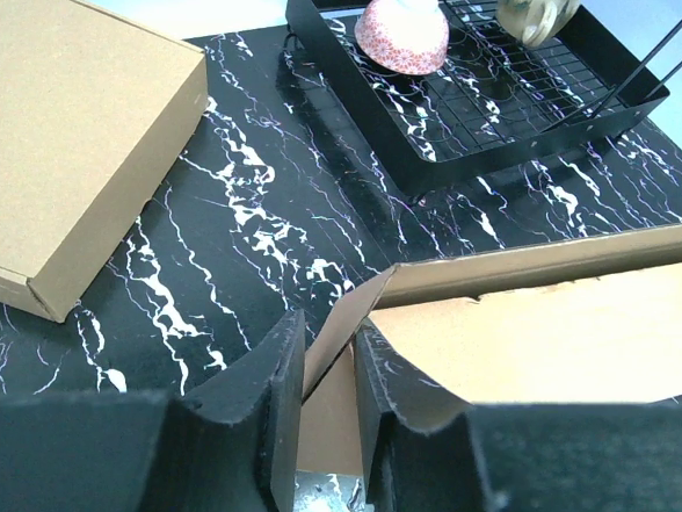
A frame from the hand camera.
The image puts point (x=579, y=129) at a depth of fifty-one centimetres.
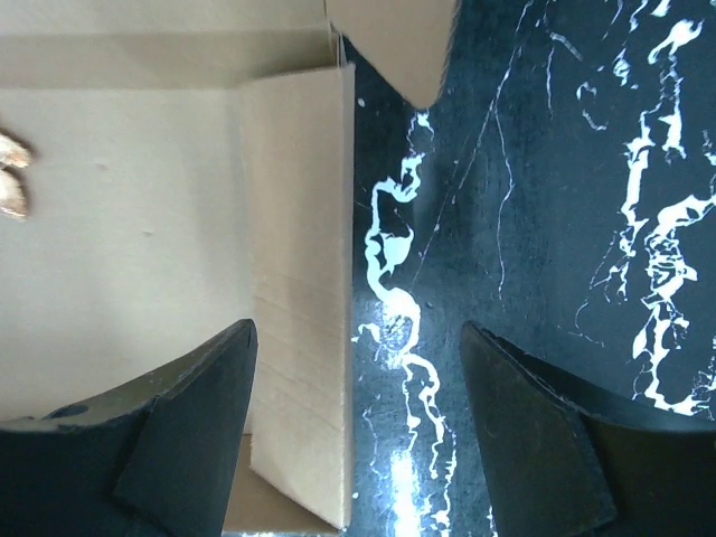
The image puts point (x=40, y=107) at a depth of nineteen centimetres.
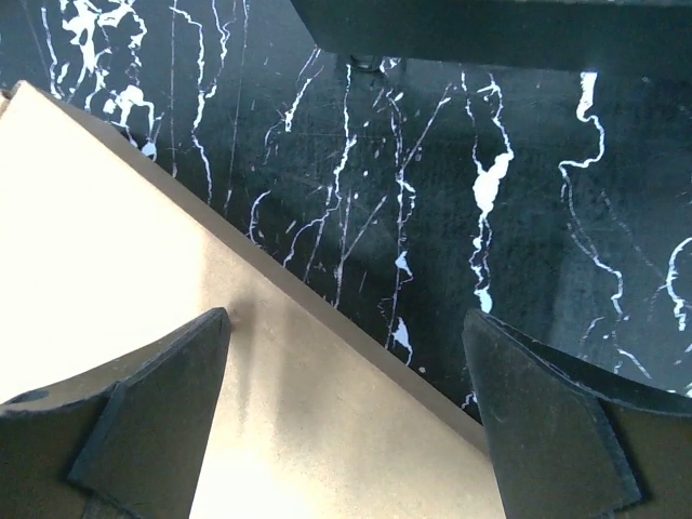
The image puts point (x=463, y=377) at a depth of nineteen centimetres.
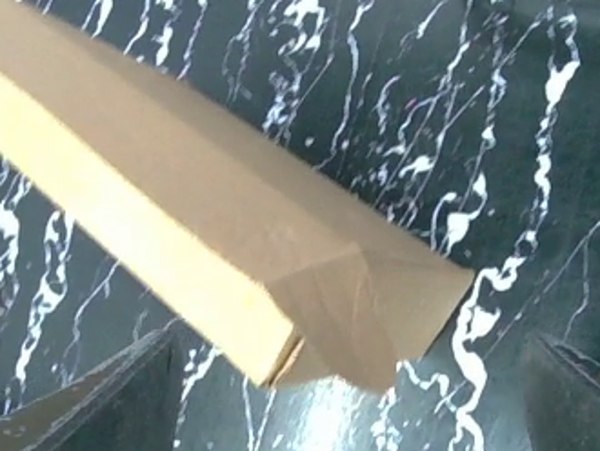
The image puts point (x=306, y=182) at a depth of thirty-nine centimetres.
